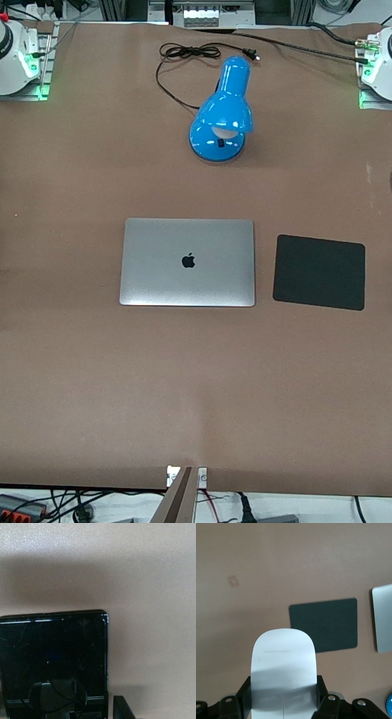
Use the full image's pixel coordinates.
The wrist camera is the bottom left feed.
**Question:** What's the fingertip-to-target distance if the target is the phone @ (52, 657)? Tell me briefly.
**Answer:** approx 5.8 cm

